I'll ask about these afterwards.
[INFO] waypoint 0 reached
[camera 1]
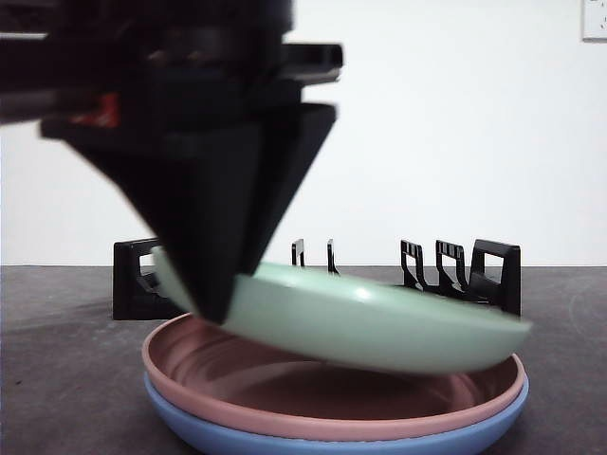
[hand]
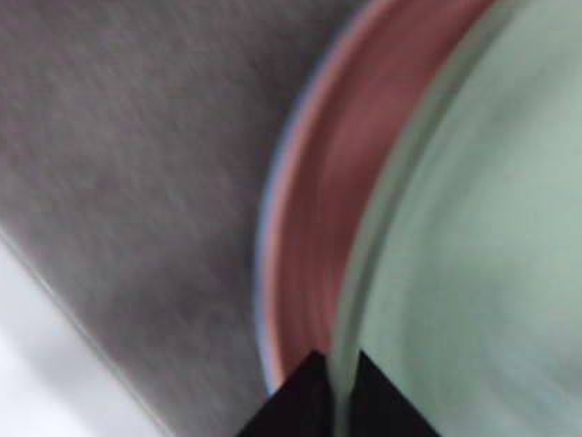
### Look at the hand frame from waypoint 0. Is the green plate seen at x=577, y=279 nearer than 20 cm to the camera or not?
Yes.

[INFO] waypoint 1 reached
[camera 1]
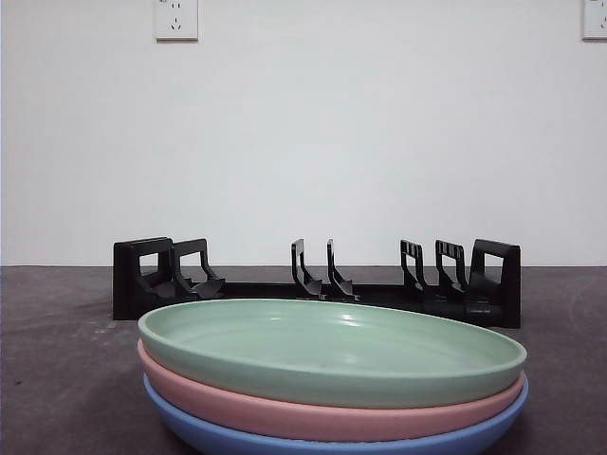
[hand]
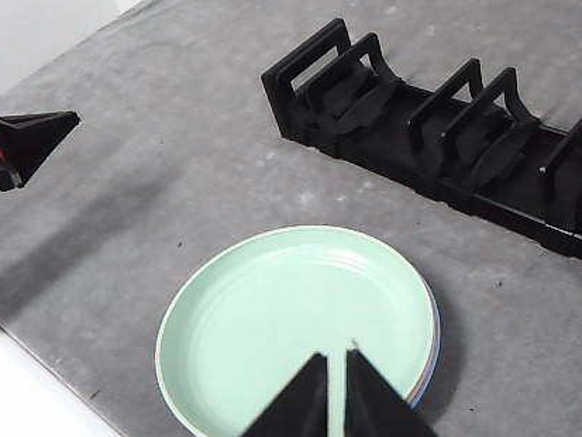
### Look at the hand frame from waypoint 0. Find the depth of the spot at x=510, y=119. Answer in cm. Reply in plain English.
It's 12.3 cm away.

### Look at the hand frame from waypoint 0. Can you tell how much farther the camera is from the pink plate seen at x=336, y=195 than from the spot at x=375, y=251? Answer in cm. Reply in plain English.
Estimated 5.8 cm.

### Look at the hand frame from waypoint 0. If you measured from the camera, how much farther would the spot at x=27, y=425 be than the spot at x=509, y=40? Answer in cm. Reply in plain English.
Around 6.4 cm, I think.

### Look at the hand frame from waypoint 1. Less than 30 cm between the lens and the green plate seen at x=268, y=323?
No.

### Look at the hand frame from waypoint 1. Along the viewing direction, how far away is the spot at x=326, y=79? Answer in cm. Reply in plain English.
63.8 cm or so.

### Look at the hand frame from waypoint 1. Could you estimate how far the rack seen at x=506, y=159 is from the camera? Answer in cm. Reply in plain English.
54.9 cm, roughly.

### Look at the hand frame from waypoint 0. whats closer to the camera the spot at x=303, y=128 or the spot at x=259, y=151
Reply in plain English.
Pretty sure it's the spot at x=303, y=128.

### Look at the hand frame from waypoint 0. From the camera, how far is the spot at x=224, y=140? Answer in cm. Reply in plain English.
About 17.6 cm from the camera.

